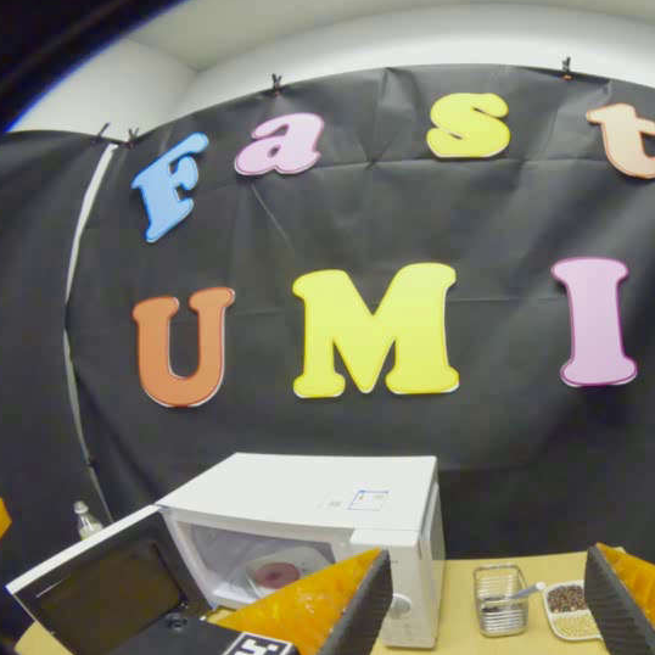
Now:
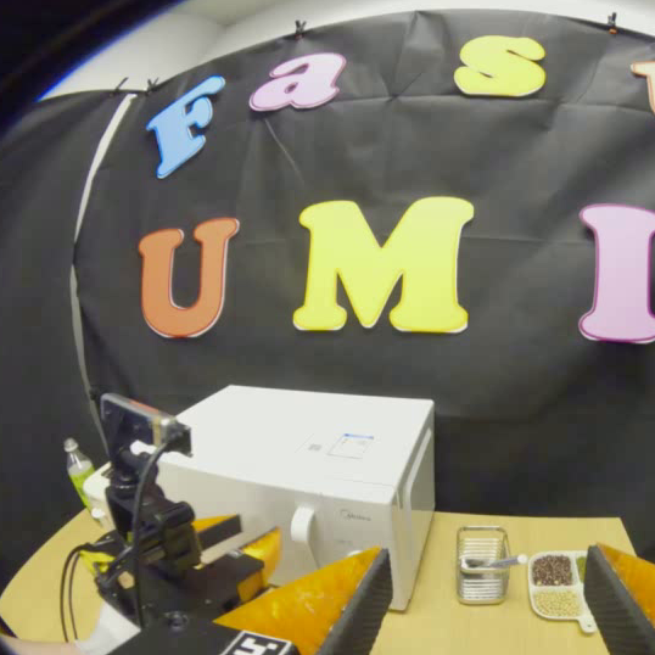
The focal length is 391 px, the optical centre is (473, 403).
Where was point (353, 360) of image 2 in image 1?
[354, 424]
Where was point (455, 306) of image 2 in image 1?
[446, 367]
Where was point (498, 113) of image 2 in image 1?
[470, 175]
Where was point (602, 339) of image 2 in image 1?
[583, 384]
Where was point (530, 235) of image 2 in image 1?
[508, 294]
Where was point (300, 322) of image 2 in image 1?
[300, 390]
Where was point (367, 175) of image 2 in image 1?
[353, 244]
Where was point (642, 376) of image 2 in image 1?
[624, 414]
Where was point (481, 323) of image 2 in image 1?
[471, 380]
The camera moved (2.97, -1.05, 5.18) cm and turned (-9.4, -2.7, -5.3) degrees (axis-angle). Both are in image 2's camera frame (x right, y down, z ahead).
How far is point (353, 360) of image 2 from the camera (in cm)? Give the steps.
Match in image 1: (354, 424)
Lens distortion: too large to triangulate
Depth ≈ 78.1 cm
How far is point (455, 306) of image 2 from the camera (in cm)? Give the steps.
Match in image 1: (446, 367)
Lens distortion: too large to triangulate
Depth ≈ 74.2 cm
